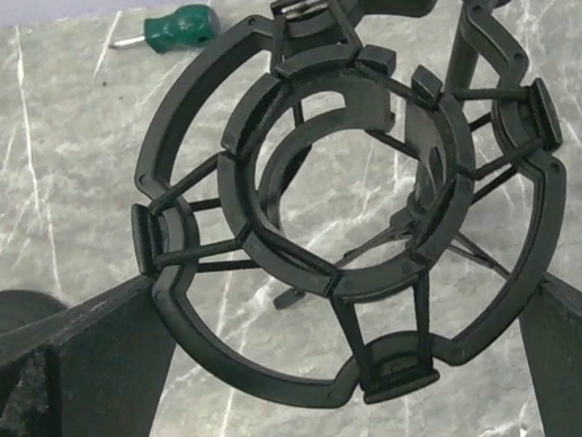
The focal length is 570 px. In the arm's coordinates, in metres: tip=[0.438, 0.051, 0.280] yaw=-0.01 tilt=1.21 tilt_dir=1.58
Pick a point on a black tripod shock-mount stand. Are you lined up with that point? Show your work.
Black tripod shock-mount stand: pixel (321, 57)
Going straight down, the gripper lands at: (346, 276)
Error right in the image ≈ -0.003 m
Error up in the image ≈ 0.047 m
Image right, in the arm's axes = (cos(yaw), sin(yaw)) = (cos(-0.01), sin(-0.01)) = (1.000, -0.010)
Image up, in the arm's axes = (-sin(yaw), cos(yaw)) = (0.010, 1.000)
Move = error right * image right + error up * image up = -0.003 * (1.000, -0.010) + 0.047 * (0.010, 1.000) = (-0.003, 0.047) m
Target = tip + move = (0.438, 0.051) + (-0.003, 0.047) = (0.435, 0.098) m
Distance to move = sqrt((-0.003)^2 + 0.047^2) = 0.047 m
Lined up (within 0.02 m)? 0.047 >= 0.02, so no
